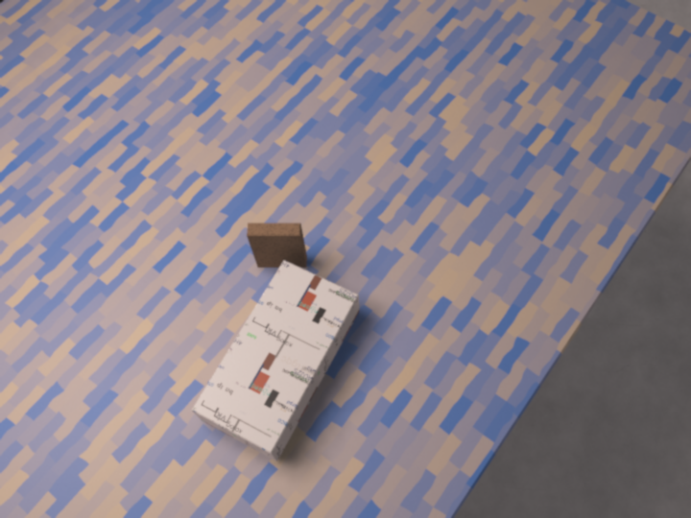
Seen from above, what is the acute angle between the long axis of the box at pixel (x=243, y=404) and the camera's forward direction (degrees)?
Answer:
31°
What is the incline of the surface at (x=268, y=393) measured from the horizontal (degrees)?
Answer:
0°
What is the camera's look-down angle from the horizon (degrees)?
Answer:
64°
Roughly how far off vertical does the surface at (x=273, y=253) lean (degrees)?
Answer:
0°
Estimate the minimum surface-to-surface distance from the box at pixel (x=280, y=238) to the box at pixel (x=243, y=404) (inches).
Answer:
0.4 in
